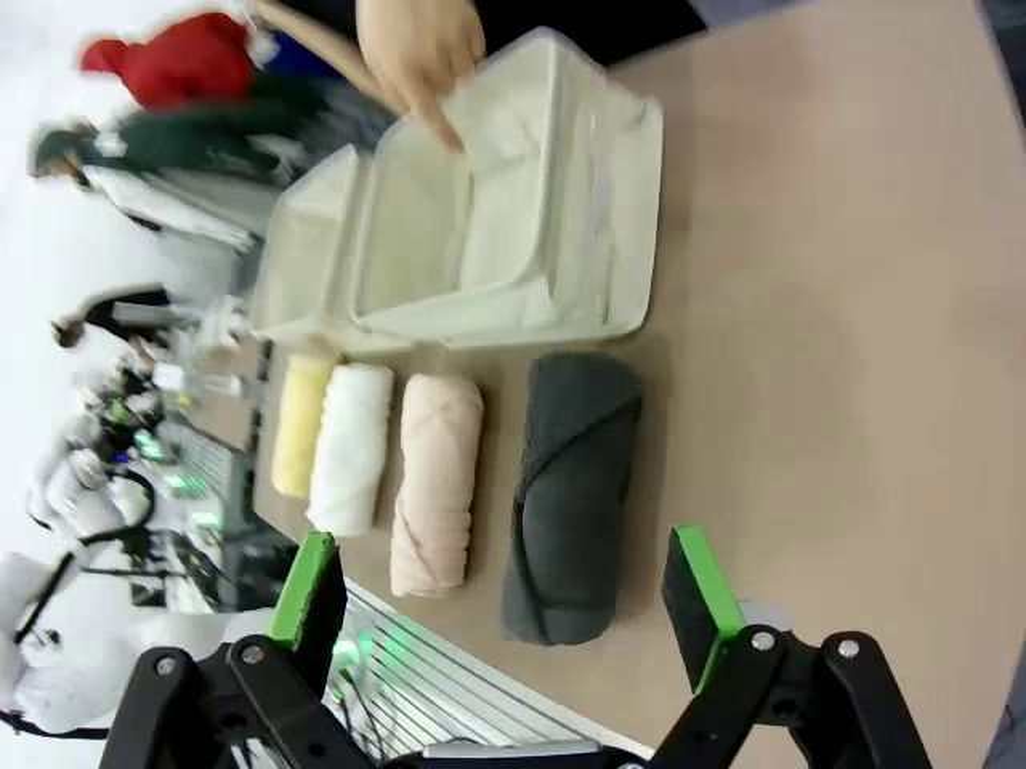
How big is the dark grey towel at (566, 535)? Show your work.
Physical size ≈ 20.5 cm
Edge pixels: (553, 644), (590, 355)
Size in pixels = √((590 − 553)² + (644 − 355)²) = 291 px
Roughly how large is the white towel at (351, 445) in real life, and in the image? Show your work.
Physical size ≈ 21.1 cm
Edge pixels: (337, 536), (365, 365)
Size in pixels = √((365 − 337)² + (536 − 365)²) = 173 px
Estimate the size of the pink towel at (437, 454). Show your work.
Physical size ≈ 20.6 cm
Edge pixels: (424, 594), (445, 379)
Size in pixels = √((445 − 424)² + (594 − 379)²) = 216 px
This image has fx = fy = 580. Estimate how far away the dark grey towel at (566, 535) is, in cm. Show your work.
Depth = focal length × physical size ÷ size in pixels = 580 × 20.5 ÷ 291 = 40.9 cm
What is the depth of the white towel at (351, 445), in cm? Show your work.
Depth = focal length × physical size ÷ size in pixels = 580 × 21.1 ÷ 173 = 70.7 cm
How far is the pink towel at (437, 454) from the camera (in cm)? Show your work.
Depth = focal length × physical size ÷ size in pixels = 580 × 20.6 ÷ 216 = 55.3 cm
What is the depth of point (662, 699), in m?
0.379
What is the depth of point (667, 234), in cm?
43.8
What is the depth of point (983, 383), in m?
0.253
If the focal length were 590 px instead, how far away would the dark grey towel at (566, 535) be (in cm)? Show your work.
Depth = focal length × physical size ÷ size in pixels = 590 × 20.5 ÷ 291 = 41.6 cm
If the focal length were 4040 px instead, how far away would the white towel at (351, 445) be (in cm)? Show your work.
Depth = focal length × physical size ÷ size in pixels = 4040 × 21.1 ÷ 173 = 492.7 cm
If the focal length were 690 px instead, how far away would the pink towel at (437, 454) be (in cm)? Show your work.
Depth = focal length × physical size ÷ size in pixels = 690 × 20.6 ÷ 216 = 65.8 cm
